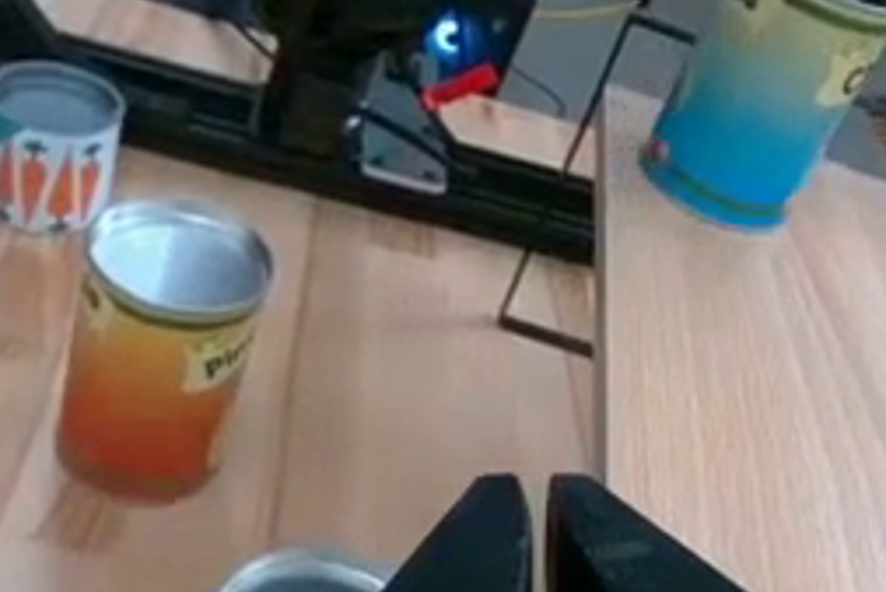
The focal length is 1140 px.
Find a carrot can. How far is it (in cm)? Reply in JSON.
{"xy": [180, 264], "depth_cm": 40.4}
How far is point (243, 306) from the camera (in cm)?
39.9
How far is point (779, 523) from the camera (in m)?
0.320
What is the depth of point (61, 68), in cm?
55.5
